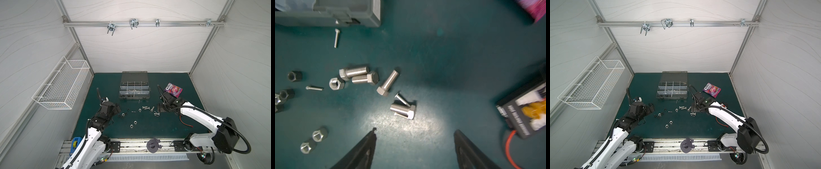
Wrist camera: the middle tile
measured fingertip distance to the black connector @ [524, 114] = 0.199 meters
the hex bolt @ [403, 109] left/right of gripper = left
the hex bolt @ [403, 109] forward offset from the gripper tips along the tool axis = 0.083 meters
